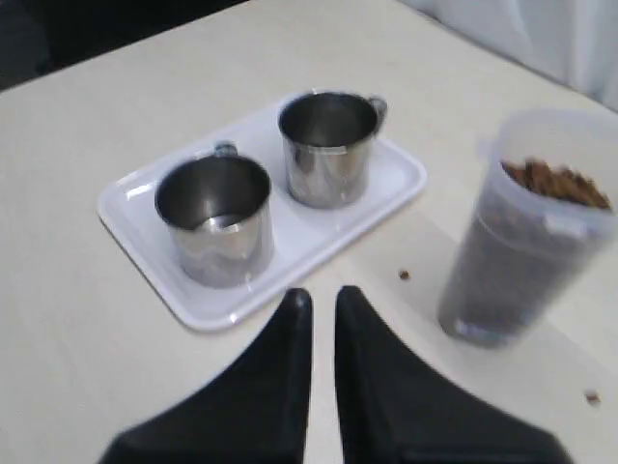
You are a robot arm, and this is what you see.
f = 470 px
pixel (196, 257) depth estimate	36.5 cm.
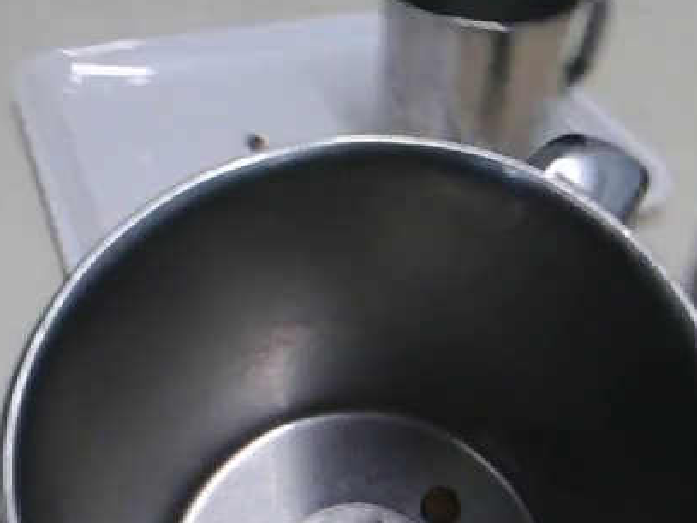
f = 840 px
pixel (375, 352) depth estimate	12.4 cm.
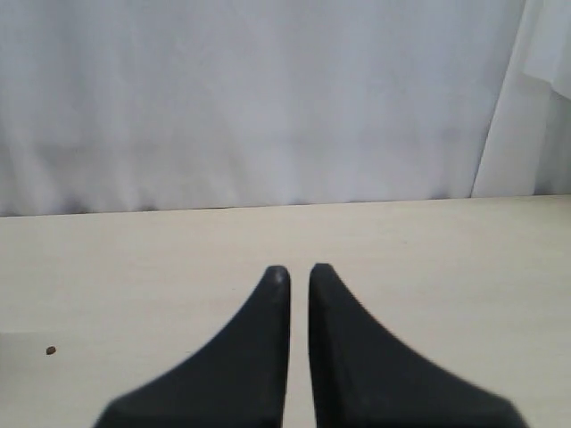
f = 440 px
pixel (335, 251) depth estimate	57.7 cm.
